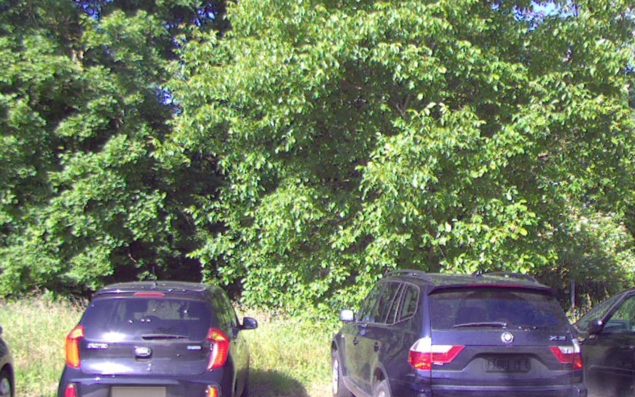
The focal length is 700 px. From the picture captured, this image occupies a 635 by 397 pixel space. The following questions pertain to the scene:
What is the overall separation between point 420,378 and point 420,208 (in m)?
8.87

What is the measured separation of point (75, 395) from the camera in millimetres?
6127

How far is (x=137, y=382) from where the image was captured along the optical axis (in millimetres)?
6071

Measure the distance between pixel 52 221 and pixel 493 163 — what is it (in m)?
10.6

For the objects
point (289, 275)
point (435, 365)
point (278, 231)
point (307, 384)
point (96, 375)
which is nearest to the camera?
point (435, 365)

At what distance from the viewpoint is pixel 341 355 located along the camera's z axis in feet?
28.4

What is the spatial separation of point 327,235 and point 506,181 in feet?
12.9

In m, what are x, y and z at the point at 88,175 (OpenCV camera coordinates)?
(-5.33, -0.48, 16.90)

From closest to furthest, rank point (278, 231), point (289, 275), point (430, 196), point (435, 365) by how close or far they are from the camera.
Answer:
1. point (435, 365)
2. point (430, 196)
3. point (278, 231)
4. point (289, 275)

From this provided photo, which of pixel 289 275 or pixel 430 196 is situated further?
pixel 289 275

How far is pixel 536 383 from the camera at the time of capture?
567cm

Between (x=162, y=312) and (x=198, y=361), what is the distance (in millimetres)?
539

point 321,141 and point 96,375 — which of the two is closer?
point 96,375

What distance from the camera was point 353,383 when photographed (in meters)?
7.94

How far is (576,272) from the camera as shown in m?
25.0

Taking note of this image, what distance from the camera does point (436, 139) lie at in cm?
1237

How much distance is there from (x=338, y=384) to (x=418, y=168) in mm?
5065

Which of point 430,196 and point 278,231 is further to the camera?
point 278,231

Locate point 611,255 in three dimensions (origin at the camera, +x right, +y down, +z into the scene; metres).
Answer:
(9.93, 1.86, 23.38)

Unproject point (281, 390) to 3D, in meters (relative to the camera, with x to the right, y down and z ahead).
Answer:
(-0.48, 2.49, 9.29)

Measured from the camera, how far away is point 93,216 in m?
17.1

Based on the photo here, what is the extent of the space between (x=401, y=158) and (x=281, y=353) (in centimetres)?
410

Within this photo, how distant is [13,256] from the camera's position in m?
17.3
